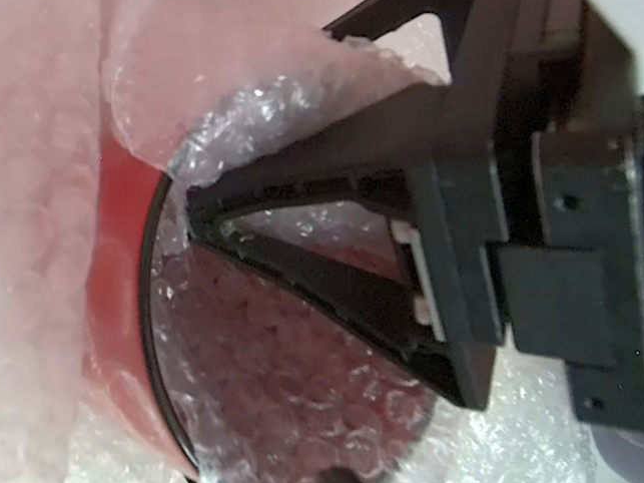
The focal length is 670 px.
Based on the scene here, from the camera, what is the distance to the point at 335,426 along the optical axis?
0.571 ft

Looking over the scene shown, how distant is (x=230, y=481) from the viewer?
0.148 metres

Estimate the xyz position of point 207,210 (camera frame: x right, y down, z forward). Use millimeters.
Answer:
(-26, -6, 158)

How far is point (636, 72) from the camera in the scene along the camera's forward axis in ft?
0.455

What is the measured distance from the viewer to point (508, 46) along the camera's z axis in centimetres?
14.8

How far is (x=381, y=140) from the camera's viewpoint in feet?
0.462

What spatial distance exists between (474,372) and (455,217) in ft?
0.120

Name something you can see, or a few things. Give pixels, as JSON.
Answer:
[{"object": "red mug", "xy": [114, 270]}]

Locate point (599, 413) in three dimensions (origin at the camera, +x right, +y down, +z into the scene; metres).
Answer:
(0.047, 0.028, 0.159)

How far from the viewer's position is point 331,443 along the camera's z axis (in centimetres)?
17.2

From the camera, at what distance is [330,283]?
0.174 m

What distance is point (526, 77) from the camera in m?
0.142

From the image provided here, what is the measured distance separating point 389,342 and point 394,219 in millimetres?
37
